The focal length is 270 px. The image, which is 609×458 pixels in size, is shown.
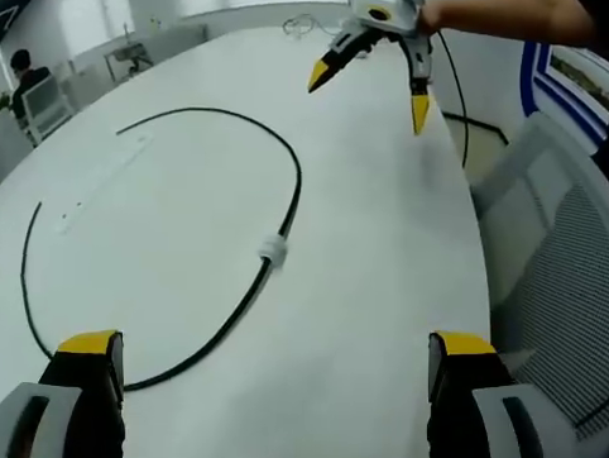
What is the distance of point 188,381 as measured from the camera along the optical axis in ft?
0.62

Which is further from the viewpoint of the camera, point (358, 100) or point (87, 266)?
point (358, 100)

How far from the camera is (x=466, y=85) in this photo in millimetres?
1765

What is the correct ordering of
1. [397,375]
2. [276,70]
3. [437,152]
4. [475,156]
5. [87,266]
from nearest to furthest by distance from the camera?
1. [397,375]
2. [87,266]
3. [437,152]
4. [276,70]
5. [475,156]

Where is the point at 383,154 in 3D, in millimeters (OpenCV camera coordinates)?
(126, -114, 397)

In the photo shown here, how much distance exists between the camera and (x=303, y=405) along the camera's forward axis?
18.1cm

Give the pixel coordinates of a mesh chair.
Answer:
(574, 277)

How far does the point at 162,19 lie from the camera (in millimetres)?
1950

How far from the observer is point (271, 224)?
12.00 inches

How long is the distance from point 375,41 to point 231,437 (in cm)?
45.5

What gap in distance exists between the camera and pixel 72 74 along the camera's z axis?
1.83 metres

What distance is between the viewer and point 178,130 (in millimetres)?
469

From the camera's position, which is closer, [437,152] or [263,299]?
[263,299]

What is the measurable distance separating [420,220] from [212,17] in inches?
111.64

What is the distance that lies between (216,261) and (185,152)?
244mm

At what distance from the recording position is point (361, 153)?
399mm

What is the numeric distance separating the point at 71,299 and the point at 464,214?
0.51 meters

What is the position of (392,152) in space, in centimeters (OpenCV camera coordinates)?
(14.4, -12.1, 40.2)
